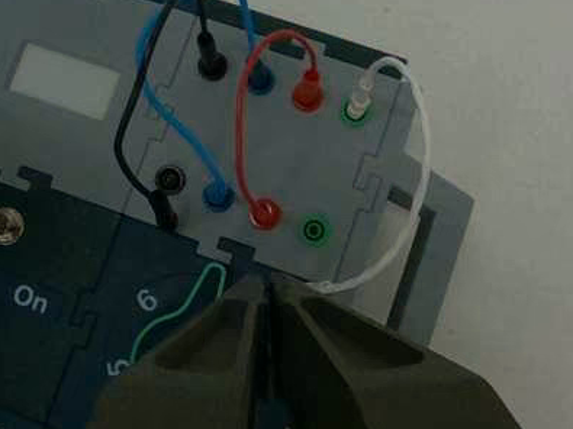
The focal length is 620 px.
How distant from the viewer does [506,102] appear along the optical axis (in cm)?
36.9

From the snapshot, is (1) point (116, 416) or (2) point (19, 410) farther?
(2) point (19, 410)

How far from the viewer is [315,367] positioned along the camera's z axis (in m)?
0.10

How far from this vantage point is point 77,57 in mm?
279

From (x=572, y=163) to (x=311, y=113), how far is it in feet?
0.58

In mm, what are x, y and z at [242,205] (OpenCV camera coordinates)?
(-20, -4, 274)

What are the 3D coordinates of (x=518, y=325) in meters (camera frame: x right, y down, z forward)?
(0.127, 0.061, 0.358)

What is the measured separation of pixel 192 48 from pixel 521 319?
23.3cm

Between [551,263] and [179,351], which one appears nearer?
[179,351]

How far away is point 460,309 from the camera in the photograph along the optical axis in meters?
0.36

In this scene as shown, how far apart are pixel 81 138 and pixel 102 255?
0.181 feet

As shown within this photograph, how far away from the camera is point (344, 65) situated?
0.28 m

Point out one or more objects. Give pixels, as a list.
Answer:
- blue wire (199, 150)

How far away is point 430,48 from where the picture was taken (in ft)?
1.22

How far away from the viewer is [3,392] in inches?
10.44

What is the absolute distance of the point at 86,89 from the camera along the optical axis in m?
0.28

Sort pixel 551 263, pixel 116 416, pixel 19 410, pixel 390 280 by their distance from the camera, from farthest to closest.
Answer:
pixel 551 263, pixel 390 280, pixel 19 410, pixel 116 416
